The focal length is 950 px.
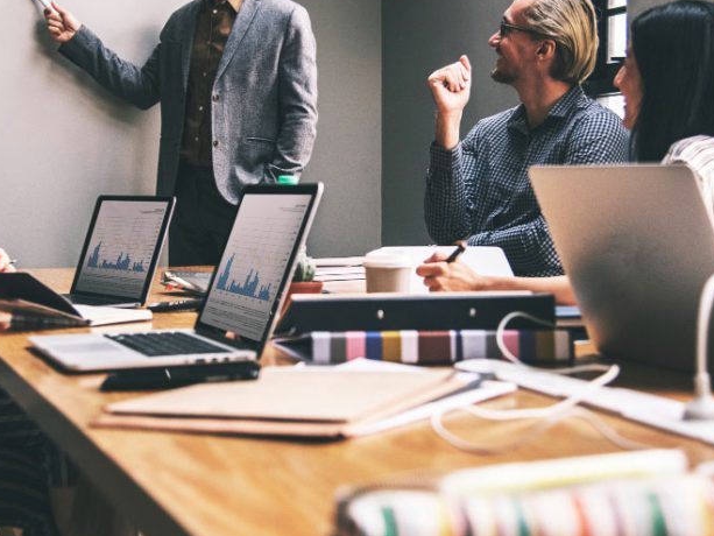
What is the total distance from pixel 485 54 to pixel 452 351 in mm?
3177

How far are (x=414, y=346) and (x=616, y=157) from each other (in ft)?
4.62

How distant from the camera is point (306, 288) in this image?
1.38 metres

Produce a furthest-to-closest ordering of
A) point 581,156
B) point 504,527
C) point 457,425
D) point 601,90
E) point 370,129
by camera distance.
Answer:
point 370,129, point 601,90, point 581,156, point 457,425, point 504,527

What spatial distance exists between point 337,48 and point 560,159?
2.66 metres

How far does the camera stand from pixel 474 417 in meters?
0.80

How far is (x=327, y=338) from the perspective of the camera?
1044mm

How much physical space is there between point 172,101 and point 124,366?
2.19m

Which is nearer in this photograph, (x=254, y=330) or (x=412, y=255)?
(x=254, y=330)

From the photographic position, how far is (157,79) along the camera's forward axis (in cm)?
314

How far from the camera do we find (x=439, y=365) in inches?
41.5

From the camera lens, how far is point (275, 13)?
3121 millimetres

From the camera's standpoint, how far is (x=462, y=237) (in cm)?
251

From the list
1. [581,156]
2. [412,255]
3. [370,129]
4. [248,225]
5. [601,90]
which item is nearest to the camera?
[248,225]

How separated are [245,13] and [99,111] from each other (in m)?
0.58

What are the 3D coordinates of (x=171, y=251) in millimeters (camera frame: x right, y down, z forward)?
(-616, -56, 3127)

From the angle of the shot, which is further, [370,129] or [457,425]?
[370,129]

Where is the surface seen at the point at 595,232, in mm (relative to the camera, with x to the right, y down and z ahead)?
(263, -39, 1057)

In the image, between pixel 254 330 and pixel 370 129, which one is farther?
pixel 370 129

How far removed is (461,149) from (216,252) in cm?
93

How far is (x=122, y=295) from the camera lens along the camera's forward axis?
175 centimetres

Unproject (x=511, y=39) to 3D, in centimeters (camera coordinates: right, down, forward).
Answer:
(41, -61, 253)

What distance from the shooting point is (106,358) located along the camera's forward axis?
1054 mm
